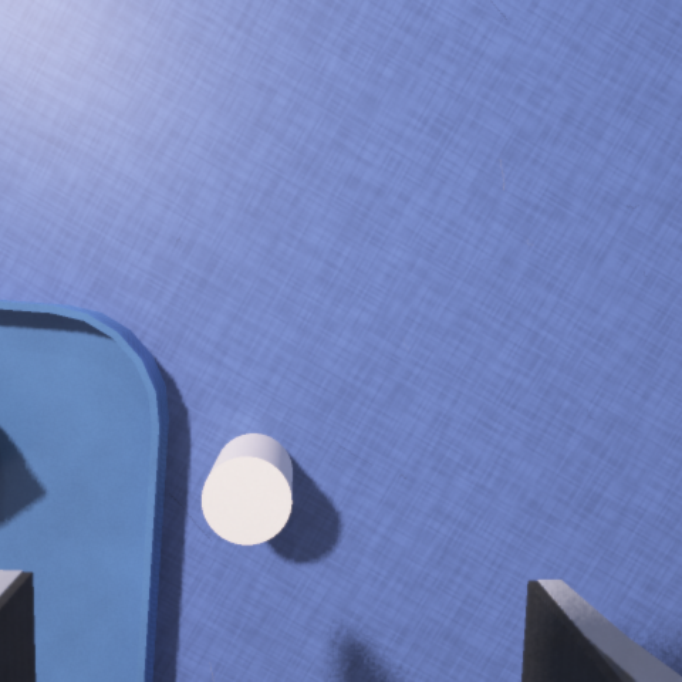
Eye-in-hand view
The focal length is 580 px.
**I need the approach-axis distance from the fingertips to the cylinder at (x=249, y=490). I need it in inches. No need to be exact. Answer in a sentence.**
Projected onto the approach axis, the distance from the fingertips to the cylinder at (x=249, y=490) comes to 3 inches.

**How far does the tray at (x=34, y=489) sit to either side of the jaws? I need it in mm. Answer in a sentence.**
Laterally, the tray at (x=34, y=489) lies away from the gripper tips by 88 millimetres left.

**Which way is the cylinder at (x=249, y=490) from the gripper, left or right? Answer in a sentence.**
Horizontally, the cylinder at (x=249, y=490) is offset from the gripper to the left.

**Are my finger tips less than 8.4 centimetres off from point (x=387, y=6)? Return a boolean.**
False

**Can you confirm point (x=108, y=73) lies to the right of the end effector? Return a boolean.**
False

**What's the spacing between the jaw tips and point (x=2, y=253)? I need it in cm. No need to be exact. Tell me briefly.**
Point (x=2, y=253) lies roughly 17 centimetres from the fingertips.

